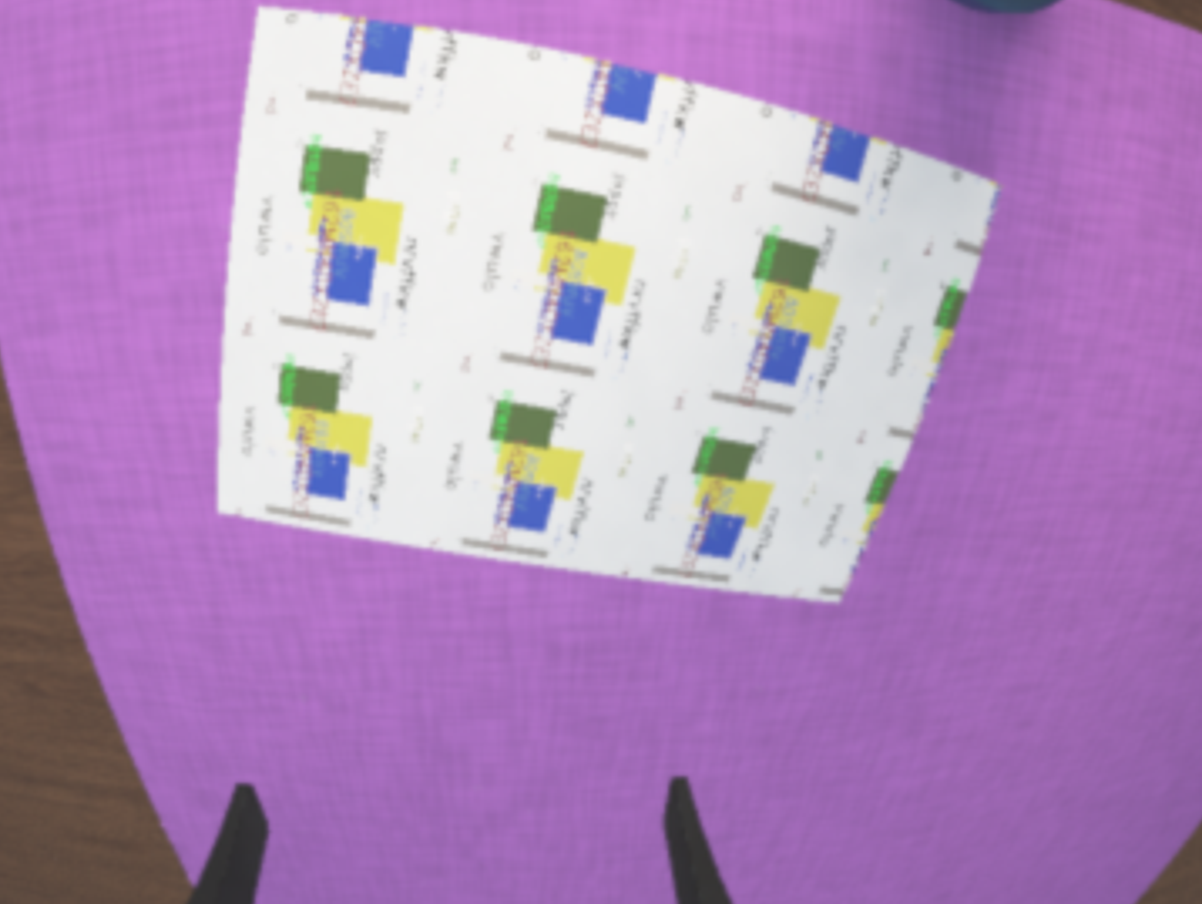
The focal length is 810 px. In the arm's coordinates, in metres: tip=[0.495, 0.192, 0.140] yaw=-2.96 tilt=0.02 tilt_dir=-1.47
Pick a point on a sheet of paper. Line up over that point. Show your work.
Sheet of paper: at (575, 310)
Where the gripper would land: (477, 358)
Error right in the image ≈ 0.039 m
Error up in the image ≈ 0.017 m
Image right, in the arm's axes = (cos(yaw), sin(yaw)) = (cos(-2.96), sin(-2.96)) = (-0.984, -0.181)
Image up, in the arm's axes = (-sin(yaw), cos(yaw)) = (0.181, -0.984)
Move = error right × image right + error up × image up = 0.039 × (-0.984, -0.181) + 0.017 × (0.181, -0.984) = (-0.035, -0.024) m
Target = tip + move = (0.495, 0.192) + (-0.035, -0.024) = (0.460, 0.168) m
Distance to move = √((-0.035)² + (-0.024)²) = 0.042 m
Already lined up (within 0.02 m)? 0.042 ≥ 0.02, so no
